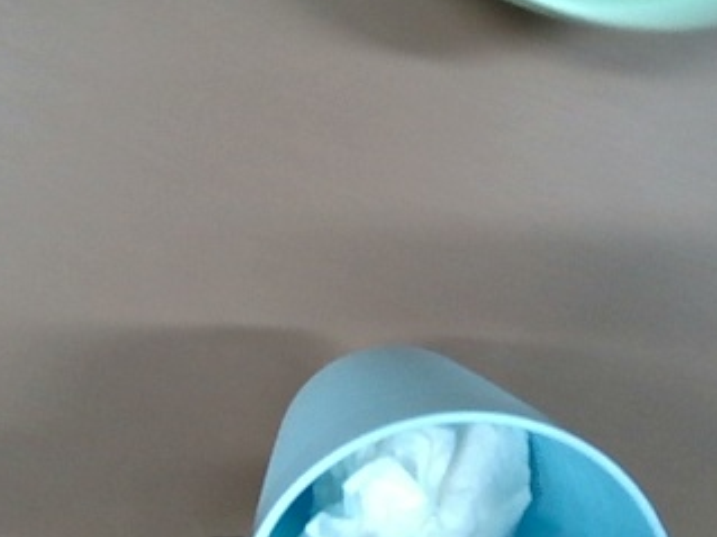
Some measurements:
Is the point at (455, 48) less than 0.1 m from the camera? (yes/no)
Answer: no
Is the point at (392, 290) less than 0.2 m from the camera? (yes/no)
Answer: no
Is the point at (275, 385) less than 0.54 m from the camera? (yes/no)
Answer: yes
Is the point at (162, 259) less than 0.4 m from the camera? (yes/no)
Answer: yes
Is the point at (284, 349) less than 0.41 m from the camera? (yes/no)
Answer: yes
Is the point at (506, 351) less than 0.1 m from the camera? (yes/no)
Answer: no
